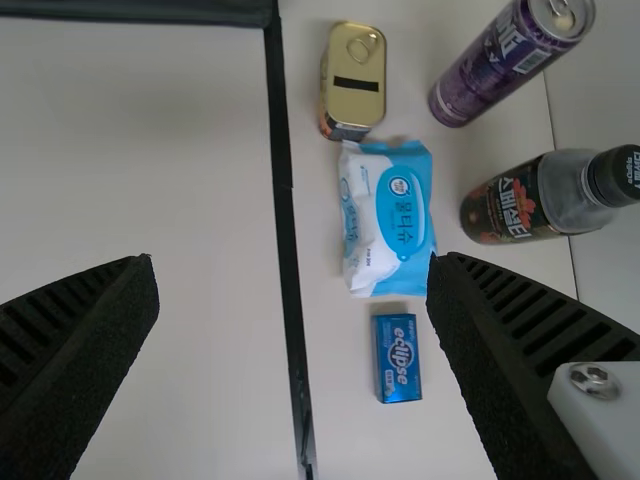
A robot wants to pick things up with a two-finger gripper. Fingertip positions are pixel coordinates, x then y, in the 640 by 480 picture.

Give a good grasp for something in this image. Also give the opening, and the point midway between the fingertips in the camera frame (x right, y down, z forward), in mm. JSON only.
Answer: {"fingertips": [[362, 357], [422, 353]], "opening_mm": 60, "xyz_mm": [69, 110, 374]}

